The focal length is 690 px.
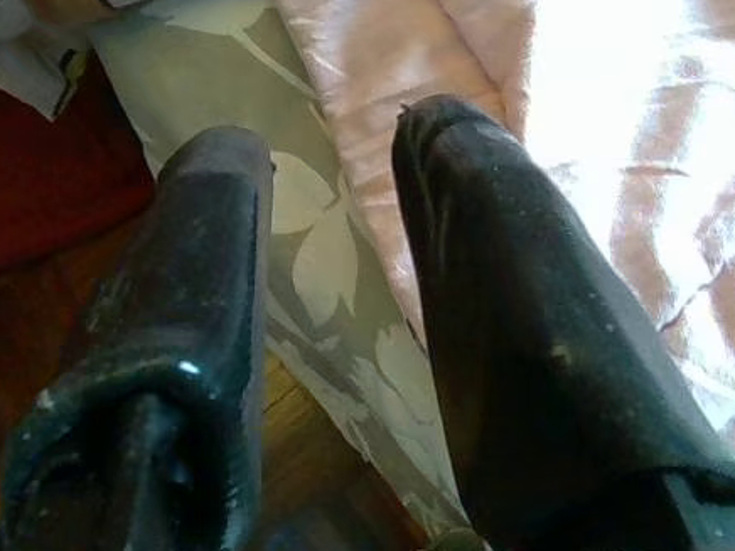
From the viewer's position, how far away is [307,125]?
0.831 ft

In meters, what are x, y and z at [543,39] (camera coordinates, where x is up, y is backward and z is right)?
(0.075, -0.210, 0.055)

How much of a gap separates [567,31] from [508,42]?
0.065ft

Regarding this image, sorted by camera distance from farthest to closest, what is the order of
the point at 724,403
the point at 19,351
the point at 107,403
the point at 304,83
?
the point at 19,351, the point at 304,83, the point at 724,403, the point at 107,403

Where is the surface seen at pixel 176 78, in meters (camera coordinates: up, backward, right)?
(0.086, -0.281, -0.084)

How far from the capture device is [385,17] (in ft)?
0.754

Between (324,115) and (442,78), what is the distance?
0.162ft

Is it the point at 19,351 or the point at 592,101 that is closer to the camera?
the point at 592,101

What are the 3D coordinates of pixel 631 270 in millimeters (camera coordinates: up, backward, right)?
(2, -210, 80)

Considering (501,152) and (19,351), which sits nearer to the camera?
(501,152)

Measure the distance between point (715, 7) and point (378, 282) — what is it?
14.8cm

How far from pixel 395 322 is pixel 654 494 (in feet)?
0.590

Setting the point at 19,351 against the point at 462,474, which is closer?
the point at 462,474

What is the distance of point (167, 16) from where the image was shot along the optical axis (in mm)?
271

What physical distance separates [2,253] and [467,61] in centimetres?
67.6

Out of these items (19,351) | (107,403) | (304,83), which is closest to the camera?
(107,403)

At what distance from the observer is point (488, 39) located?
0.705ft

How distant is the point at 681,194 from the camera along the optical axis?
215 mm

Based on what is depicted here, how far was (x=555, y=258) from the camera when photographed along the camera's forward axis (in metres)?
0.066

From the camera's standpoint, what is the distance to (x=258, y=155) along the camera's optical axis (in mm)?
94

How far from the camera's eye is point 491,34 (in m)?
0.214

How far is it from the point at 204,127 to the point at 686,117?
184 millimetres

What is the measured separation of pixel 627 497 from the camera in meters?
0.074
